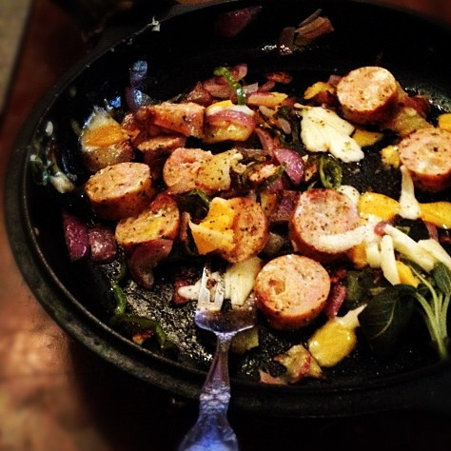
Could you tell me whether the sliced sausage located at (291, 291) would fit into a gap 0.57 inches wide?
no
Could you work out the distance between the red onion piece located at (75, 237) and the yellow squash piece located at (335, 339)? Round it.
~5 inches
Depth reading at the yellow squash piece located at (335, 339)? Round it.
About 15 inches from the camera.
